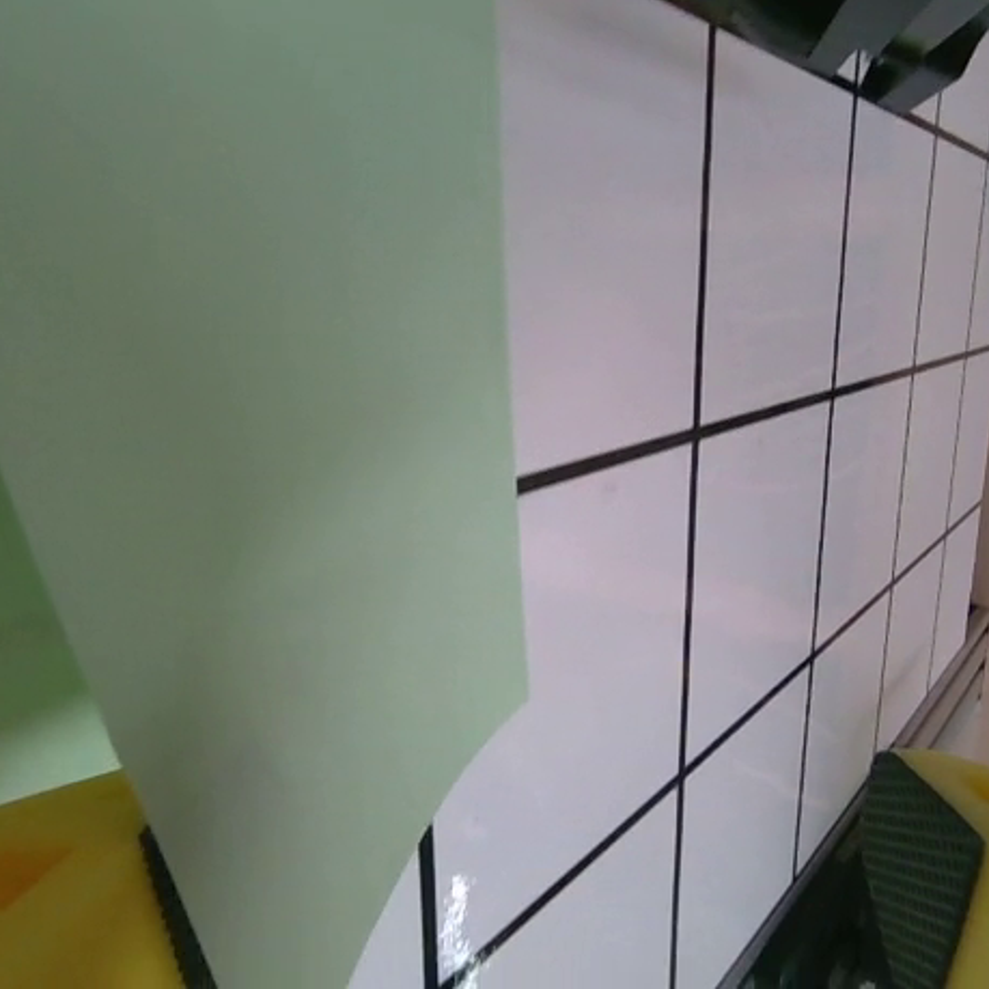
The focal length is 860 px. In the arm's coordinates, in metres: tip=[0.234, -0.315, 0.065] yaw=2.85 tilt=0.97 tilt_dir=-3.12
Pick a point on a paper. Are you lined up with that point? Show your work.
Paper: at (190, 386)
Where the gripper would land if it went straight down: (260, 663)
Gap right in the image ≈ -0.008 m
Gap up in the image ≈ 0.041 m
Image right, in the arm's axes = (cos(yaw), sin(yaw)) = (cos(2.85), sin(2.85)) = (-0.958, 0.287)
Image up, in the arm's axes = (-sin(yaw), cos(yaw)) = (-0.287, -0.958)
Move = gap right × image right + gap up × image up = -0.008 × (-0.958, 0.287) + 0.041 × (-0.287, -0.958) = (-0.004, -0.042) m
New position = tip + move = (0.234, -0.315) + (-0.004, -0.042) = (0.230, -0.357) m
Distance to move = √((-0.004)² + (-0.042)²) = 0.042 m
Lined up (within 0.02 m)? 0.042 ≥ 0.02, so no
